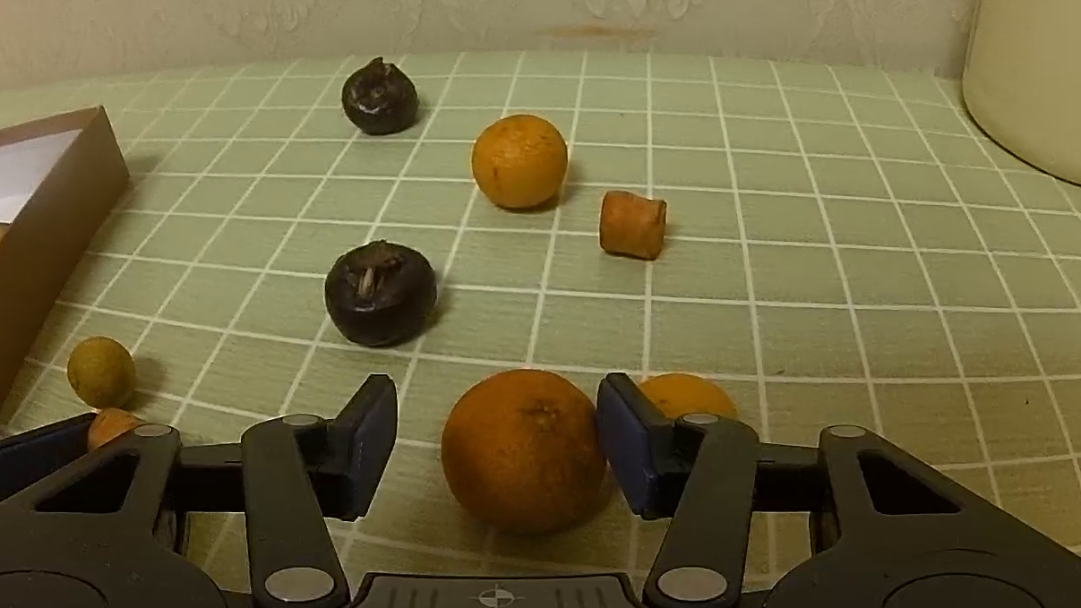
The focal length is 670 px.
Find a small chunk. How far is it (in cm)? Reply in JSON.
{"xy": [634, 223], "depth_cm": 23.9}
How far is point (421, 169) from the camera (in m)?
0.312
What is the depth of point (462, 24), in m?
0.431
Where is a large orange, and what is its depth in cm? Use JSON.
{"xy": [525, 451], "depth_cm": 14.7}
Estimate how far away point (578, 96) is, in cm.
35.7
